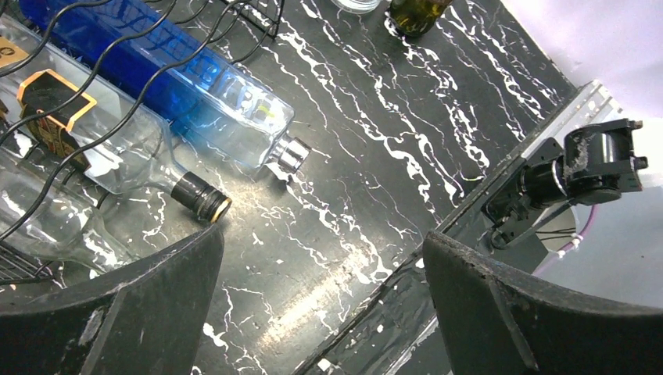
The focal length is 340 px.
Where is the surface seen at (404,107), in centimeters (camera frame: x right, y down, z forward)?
(11.1, -11.8, 47.6)

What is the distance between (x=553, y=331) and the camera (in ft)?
0.200

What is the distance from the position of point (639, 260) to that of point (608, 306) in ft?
2.192

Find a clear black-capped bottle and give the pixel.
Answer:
(117, 148)

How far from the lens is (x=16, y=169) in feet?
0.887

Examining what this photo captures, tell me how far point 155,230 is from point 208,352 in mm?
133

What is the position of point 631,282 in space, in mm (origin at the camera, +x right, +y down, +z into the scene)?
(478, 143, 522)

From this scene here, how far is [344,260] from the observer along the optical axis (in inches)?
15.55

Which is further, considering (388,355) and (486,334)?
(388,355)

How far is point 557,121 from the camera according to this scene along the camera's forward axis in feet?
1.829

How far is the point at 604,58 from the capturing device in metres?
0.582

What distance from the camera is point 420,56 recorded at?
0.509 metres

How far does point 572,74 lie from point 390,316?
22.65 inches

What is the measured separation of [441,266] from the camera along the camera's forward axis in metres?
0.122

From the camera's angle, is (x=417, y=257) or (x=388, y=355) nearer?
(x=388, y=355)

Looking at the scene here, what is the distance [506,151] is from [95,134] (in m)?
0.521

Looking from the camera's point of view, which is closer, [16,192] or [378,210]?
[16,192]

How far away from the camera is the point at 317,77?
17.55 inches
